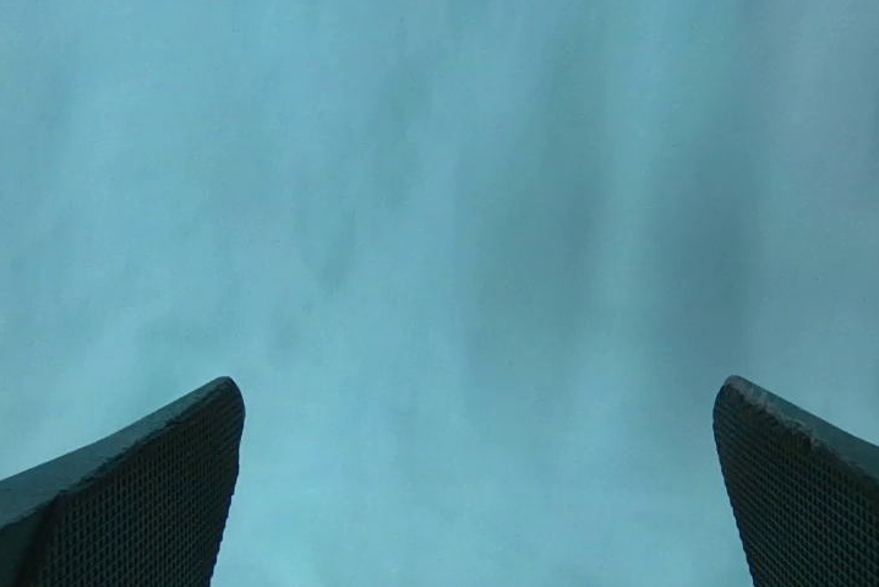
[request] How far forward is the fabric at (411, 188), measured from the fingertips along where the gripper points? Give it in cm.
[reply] 8.2 cm
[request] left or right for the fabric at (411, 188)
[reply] left
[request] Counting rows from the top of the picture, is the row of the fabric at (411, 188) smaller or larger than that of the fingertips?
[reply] smaller
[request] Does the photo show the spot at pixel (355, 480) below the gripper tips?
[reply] yes
